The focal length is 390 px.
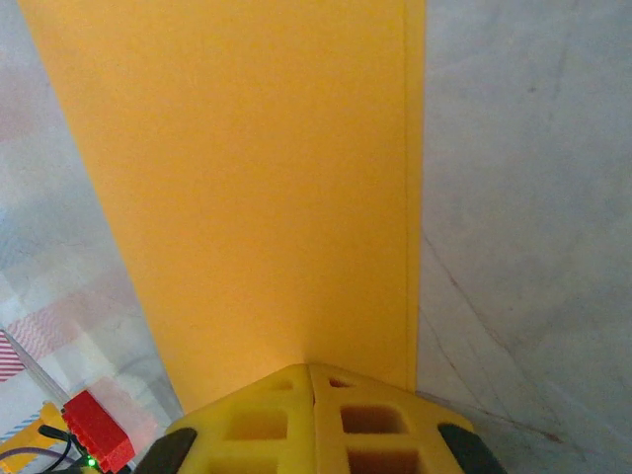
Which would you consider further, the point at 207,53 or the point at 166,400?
the point at 166,400

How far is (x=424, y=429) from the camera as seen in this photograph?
0.201 feet

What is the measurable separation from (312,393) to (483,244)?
1.78 inches

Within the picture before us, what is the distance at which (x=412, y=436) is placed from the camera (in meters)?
0.059

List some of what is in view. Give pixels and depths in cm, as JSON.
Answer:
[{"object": "red block", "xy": [97, 431], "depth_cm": 29.9}]

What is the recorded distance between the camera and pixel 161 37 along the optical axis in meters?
0.071

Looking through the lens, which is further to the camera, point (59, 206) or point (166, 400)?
point (166, 400)

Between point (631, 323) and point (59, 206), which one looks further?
point (59, 206)

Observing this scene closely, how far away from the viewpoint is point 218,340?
107 mm

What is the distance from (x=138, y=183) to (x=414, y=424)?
0.268 ft

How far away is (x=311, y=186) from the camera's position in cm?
6.8

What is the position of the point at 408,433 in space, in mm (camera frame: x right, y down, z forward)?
(16, 31, 62)

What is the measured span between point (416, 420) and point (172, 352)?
0.095 m

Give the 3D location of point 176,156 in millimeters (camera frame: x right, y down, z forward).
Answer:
(-30, -18, 85)

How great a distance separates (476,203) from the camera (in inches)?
1.74

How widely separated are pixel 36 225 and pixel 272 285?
0.138 metres

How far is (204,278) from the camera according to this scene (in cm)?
10.0

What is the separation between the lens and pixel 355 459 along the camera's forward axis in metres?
0.058
